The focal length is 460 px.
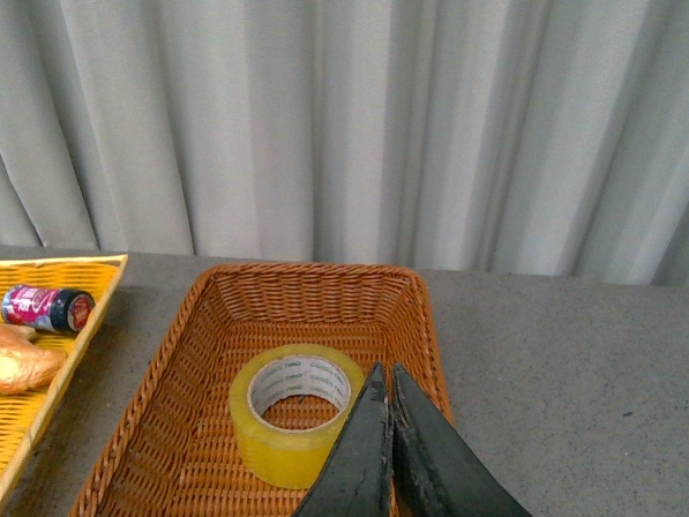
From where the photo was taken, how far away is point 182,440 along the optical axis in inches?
14.67

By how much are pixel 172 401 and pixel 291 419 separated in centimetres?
10.3

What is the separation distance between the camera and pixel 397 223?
633 millimetres

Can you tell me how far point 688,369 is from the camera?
481 millimetres

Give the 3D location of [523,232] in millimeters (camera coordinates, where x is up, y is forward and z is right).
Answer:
(35, 635, 245)

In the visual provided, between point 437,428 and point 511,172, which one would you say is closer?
point 437,428

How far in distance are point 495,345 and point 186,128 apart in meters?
0.457

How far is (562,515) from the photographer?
34.3cm

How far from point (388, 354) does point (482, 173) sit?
0.262 metres

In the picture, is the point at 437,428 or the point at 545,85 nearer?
the point at 437,428

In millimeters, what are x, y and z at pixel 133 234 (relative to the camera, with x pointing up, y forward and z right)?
(33, 639, -296)

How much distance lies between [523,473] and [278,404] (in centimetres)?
21.6

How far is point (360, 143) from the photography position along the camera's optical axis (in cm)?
56.2

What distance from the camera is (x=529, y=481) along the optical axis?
36.6 centimetres

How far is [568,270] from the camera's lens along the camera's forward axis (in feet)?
2.120

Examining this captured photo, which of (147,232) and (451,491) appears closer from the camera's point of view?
(451,491)

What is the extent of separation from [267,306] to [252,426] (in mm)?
198

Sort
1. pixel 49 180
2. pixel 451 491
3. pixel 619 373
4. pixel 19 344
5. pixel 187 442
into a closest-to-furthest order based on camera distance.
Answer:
pixel 451 491
pixel 187 442
pixel 19 344
pixel 619 373
pixel 49 180

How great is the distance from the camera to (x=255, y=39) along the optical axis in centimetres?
49.0

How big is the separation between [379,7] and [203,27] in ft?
0.628

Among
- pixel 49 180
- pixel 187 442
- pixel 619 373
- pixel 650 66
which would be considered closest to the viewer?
pixel 187 442

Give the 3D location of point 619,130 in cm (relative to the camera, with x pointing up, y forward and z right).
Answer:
(15.4, 55.8, 33.1)

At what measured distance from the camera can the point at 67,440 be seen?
38.8 centimetres
